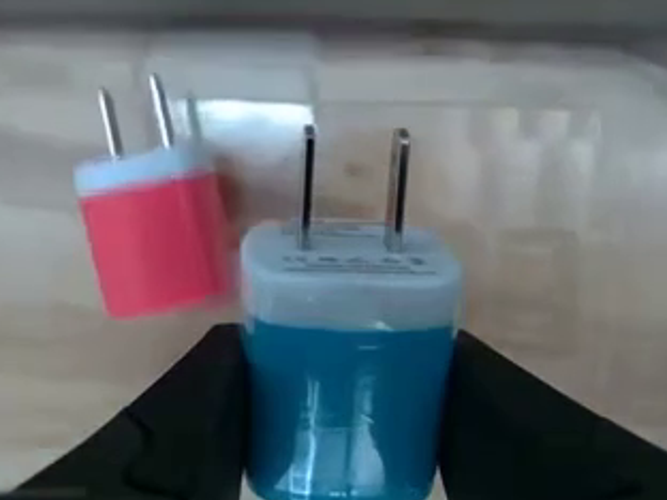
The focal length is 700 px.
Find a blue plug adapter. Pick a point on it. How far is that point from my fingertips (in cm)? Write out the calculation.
Where the fingertips would meet: pixel (340, 358), depth: about 10.9 cm
Blue plug adapter: pixel (351, 287), depth: about 8.7 cm
Ahead = object depth - fingertip depth = 8.7 - 10.9 = -2.2 cm
Right of the fingertips: about -0.1 cm
Down from the fingertips: about -1.3 cm
Total distance = sqrt(ahead^2 + right^2 + down^2) = sqrt((-2.2)^2 + (-0.1)^2 + (-1.3)^2) = 2.6 cm
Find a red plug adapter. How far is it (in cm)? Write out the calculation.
Pixel: (148, 193)
Opposite edges: (83, 214), (216, 181)
Size in the image = sqrt((216 - 83)^2 + (214 - 181)^2) = 137 px
True size: about 3.0 cm
Distance = focal length * true size / size in the image = 700 * 3.0 / 137 = 15.3 cm
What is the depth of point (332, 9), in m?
0.168
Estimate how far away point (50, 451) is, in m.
0.192
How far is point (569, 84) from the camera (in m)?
0.167
